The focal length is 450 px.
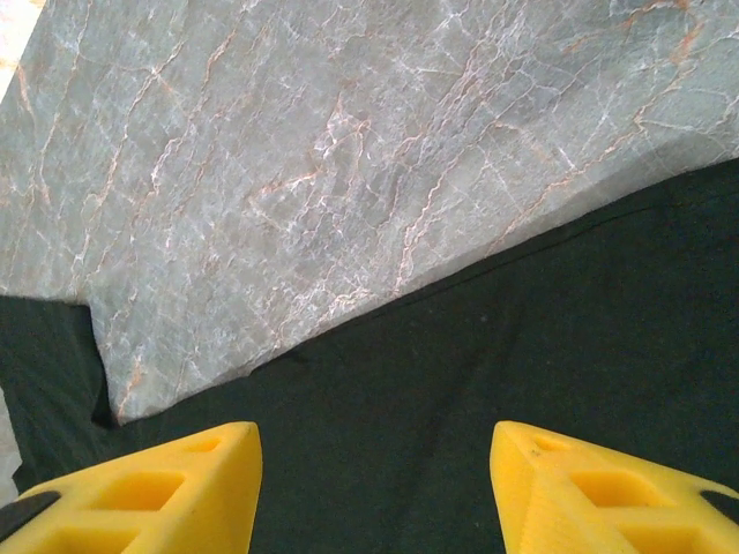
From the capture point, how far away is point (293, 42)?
219 mm

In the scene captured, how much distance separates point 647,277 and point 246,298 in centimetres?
20.5

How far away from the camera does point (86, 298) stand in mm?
357

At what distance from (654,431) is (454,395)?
0.081 metres

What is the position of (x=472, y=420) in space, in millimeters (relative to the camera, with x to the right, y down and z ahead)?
(46, 69, 211)

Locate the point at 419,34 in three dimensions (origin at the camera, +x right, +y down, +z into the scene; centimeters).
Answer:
(1.9, -10.0, 18.8)

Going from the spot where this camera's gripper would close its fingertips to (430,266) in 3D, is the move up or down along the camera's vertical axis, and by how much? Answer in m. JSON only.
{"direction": "up", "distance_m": 0.038}

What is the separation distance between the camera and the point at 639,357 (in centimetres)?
17.2

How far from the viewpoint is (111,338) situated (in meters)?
0.351

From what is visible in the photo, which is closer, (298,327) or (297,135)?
(297,135)

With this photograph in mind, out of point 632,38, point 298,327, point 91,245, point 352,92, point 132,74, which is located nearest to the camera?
point 632,38

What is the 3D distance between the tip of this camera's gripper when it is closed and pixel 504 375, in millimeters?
121

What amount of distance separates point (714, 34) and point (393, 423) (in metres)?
0.204

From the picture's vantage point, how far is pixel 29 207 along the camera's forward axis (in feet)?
1.223

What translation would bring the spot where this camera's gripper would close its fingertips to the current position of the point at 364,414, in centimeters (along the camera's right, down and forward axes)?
(-0.6, 4.1, 14.9)

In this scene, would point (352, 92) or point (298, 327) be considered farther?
point (298, 327)

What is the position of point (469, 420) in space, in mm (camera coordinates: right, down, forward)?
(45, 70, 213)

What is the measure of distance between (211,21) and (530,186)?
7.50 inches

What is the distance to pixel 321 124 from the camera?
22.0 centimetres

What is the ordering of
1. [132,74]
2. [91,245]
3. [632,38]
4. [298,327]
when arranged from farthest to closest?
[91,245], [132,74], [298,327], [632,38]

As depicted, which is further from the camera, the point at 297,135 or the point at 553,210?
the point at 297,135

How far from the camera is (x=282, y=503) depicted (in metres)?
0.288

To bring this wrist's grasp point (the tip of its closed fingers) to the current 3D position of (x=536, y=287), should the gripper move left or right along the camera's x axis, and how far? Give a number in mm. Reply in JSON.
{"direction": "right", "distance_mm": 66}

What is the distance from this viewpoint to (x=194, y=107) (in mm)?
259

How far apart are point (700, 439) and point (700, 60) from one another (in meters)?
0.134

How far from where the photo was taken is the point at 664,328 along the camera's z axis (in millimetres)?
166

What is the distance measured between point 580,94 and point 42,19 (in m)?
0.360
